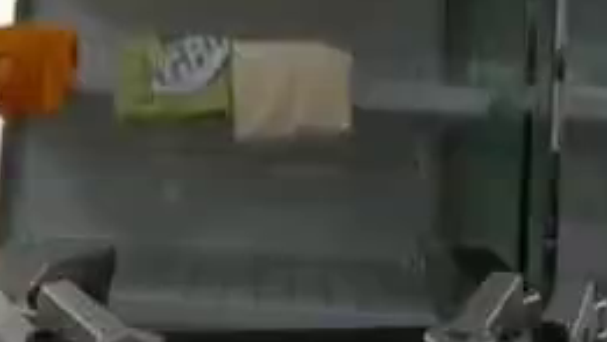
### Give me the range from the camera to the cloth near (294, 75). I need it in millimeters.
1234 mm

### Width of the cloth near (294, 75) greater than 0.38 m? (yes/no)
no

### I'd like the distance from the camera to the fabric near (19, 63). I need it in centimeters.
123.9 cm

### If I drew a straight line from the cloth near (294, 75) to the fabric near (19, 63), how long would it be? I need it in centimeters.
44.1 cm

